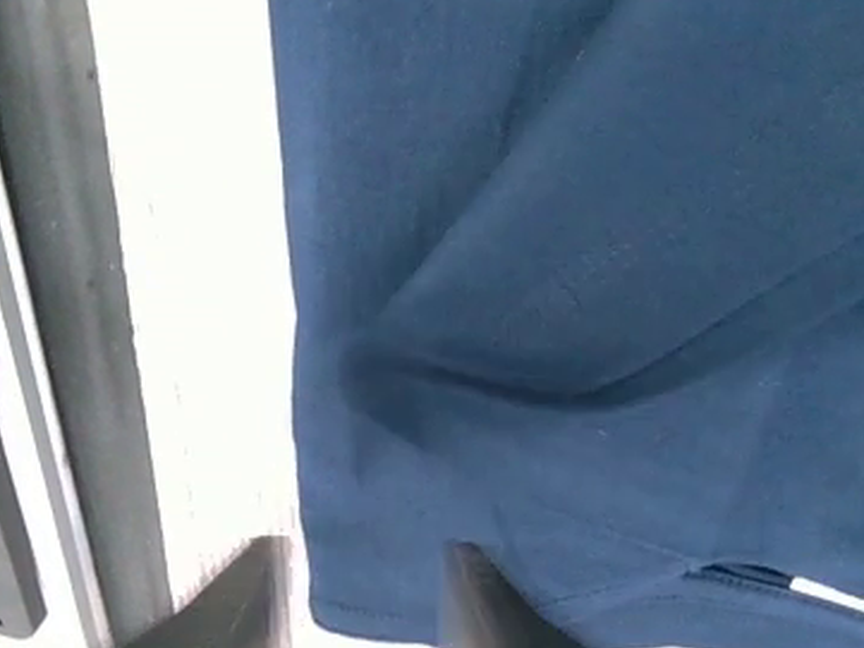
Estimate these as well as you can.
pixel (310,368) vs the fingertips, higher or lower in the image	higher
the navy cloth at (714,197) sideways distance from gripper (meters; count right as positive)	+0.064
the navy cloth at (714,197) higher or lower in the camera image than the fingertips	higher
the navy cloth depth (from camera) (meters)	0.171
